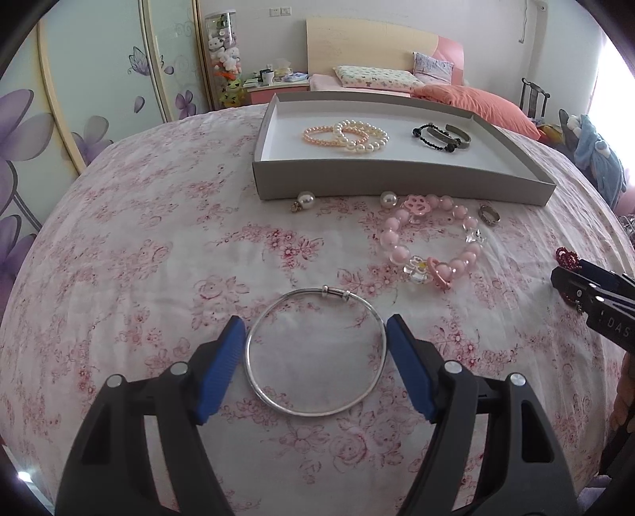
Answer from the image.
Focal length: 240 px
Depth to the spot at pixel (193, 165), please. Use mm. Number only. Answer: 224
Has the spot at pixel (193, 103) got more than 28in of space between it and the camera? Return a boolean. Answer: True
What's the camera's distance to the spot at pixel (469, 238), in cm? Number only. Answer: 15.2
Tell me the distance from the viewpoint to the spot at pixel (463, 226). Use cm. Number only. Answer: 16.4
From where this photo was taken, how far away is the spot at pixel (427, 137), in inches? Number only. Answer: 10.2
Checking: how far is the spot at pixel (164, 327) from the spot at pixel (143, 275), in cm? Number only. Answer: 4.8
